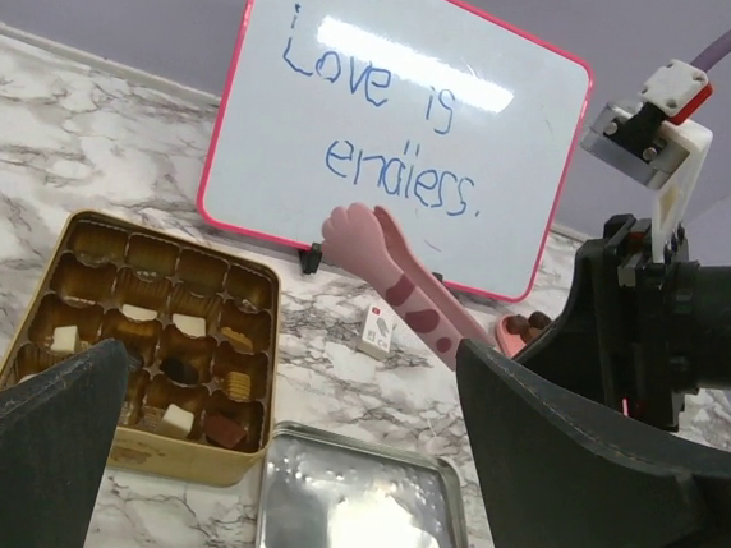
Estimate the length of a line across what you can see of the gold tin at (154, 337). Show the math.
Physical size ≈ 18.8 cm
Opposite edges: (114, 465), (185, 240)
Size in pixels = √((185 - 114)² + (465 - 240)²) = 236 px
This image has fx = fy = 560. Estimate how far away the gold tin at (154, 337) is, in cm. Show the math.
Depth = focal length × physical size / size in pixels = 560 × 18.8 / 236 = 44.6 cm
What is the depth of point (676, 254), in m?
0.258
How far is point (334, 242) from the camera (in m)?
0.360
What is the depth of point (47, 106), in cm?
57.9
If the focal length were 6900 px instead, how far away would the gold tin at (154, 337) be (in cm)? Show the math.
Depth = focal length × physical size / size in pixels = 6900 × 18.8 / 236 = 549.7 cm
